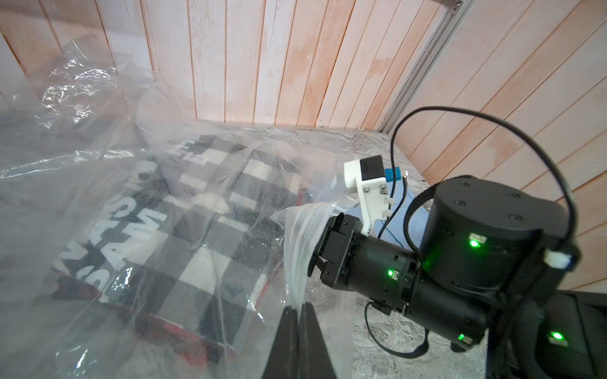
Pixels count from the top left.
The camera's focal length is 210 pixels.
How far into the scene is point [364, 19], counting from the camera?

50.2 centimetres.

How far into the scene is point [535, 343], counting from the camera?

12.7 centimetres.

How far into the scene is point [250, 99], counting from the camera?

54.3 centimetres.

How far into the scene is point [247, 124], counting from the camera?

58.2 centimetres.

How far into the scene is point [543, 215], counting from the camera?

12.5 centimetres.

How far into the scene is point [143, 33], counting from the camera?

39.1 centimetres.

